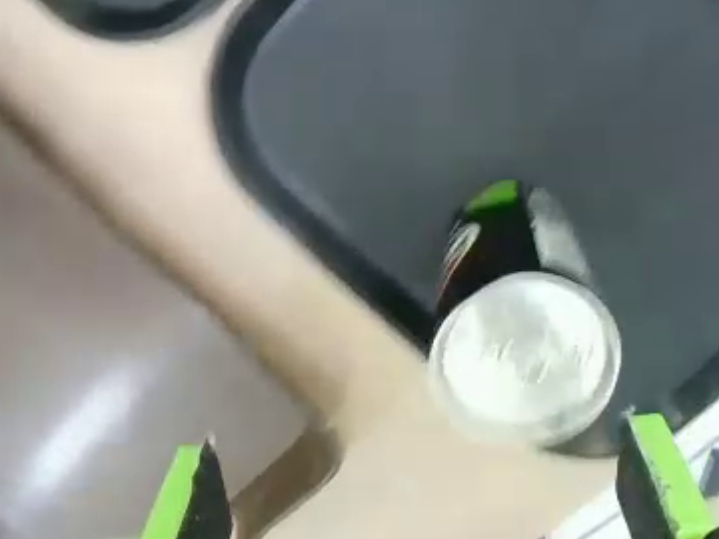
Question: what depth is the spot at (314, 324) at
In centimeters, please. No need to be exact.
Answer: 33

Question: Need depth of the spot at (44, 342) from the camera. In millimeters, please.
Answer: 362

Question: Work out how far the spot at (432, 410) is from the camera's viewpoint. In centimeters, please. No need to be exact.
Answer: 34

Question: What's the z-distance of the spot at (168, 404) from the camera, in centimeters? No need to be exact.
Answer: 36

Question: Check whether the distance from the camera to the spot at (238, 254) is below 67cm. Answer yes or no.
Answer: yes

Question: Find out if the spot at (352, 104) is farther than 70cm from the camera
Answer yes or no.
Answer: no

